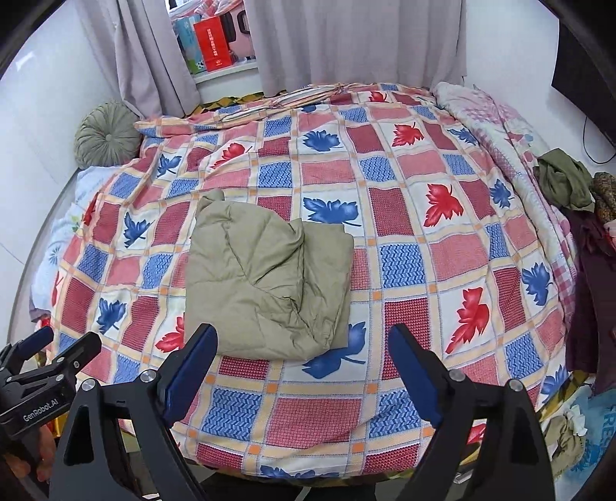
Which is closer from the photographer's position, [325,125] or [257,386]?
[257,386]

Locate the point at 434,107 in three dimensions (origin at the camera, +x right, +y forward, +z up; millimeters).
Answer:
(569, 733, 666)

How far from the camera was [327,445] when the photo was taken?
0.302 m

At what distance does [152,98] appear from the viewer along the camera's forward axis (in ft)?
2.484

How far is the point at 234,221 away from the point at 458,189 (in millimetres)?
590

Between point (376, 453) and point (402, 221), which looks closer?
point (376, 453)

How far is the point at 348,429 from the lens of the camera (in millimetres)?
314

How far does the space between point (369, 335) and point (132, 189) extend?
82.6 cm

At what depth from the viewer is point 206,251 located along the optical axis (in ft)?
1.354

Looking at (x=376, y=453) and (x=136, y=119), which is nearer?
(x=376, y=453)

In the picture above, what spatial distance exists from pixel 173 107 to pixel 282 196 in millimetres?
917

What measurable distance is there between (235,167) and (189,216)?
207 mm

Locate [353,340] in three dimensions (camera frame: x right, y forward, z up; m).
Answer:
(0.094, 0.411, -0.140)

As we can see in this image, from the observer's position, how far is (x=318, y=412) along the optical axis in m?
0.342

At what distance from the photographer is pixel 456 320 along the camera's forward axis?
387 millimetres

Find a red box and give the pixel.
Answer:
(213, 44)

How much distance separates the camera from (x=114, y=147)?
727mm

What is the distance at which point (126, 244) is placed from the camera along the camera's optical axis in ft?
1.917
